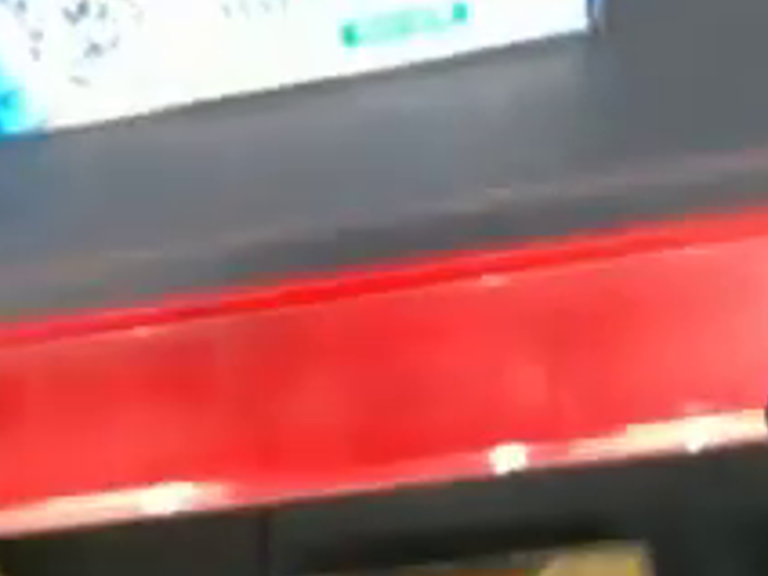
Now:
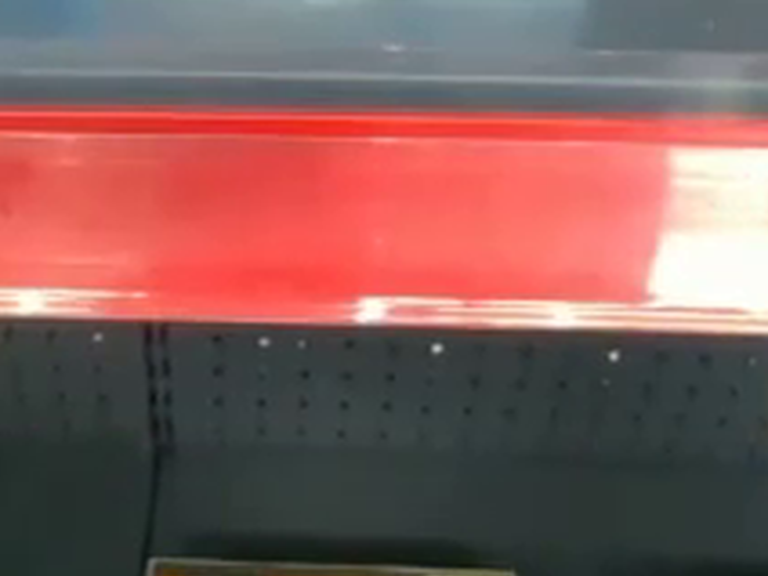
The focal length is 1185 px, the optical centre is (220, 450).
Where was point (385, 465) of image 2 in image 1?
hidden
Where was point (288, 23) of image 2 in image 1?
[256, 166]
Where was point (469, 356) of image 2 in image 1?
hidden
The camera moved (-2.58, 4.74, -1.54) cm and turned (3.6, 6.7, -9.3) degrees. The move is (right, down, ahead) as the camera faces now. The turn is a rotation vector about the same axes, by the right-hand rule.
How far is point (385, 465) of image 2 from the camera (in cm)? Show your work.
Same point in image 1: hidden, so can't triangulate
Depth by eye ≈ 70.2 cm
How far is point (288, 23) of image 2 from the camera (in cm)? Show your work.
Same point in image 1: (256, 166)
Lens distortion: small
Corrected for the turn = (256, 166) rotated by (-3.6, -6.7, 9.3) degrees = (157, 241)
Parallax in y = 241 − 23 = 218 px
Pixels from centre = 241 − 450 = -209 px
Depth = (focal length × move down − pixels from centre × move ahead) ÷ parallax = (1185 × 4.74 − (-209) × (-1.54)) ÷ 218 = (5616.9 − 321.86) ÷ 218 = 5295.04 ÷ 218 = 24.3 cm
